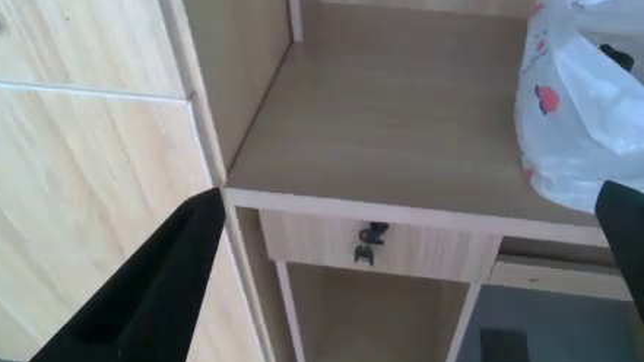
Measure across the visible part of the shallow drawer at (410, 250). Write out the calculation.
Physical span: about 28.2 cm
Endpoints: (265, 235), (493, 259)
Apparent span = sqrt((493 - 265)^2 + (259 - 235)^2) = 229 px
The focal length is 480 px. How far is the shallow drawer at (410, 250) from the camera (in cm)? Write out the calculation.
Depth = focal length * physical span / apparent span = 480 * 28.2 / 229 = 59.1 cm
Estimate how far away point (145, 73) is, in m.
0.43
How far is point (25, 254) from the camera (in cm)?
67.9
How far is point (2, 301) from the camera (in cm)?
80.0
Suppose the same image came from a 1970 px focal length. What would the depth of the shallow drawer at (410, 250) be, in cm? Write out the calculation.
Depth = focal length * physical span / apparent span = 1970 * 28.2 / 229 = 242.6 cm
